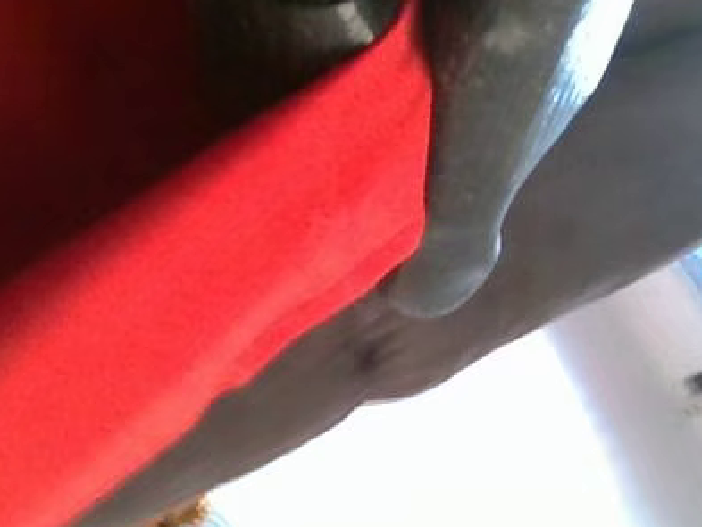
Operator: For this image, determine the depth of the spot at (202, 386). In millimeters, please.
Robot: 68
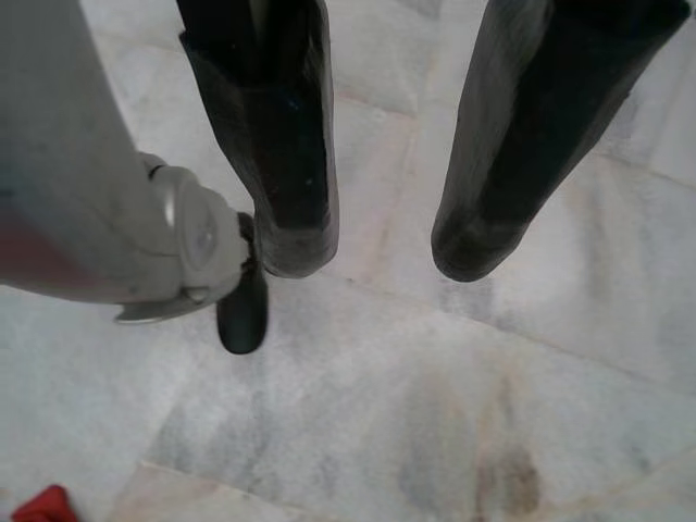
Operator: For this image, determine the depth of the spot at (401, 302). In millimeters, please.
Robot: 608
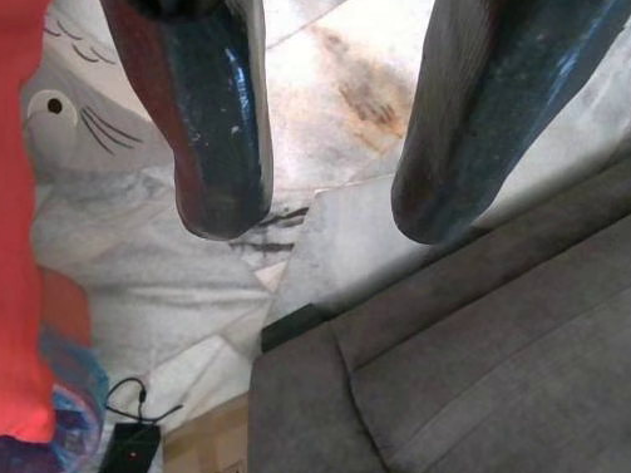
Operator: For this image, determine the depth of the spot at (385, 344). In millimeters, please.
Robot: 848
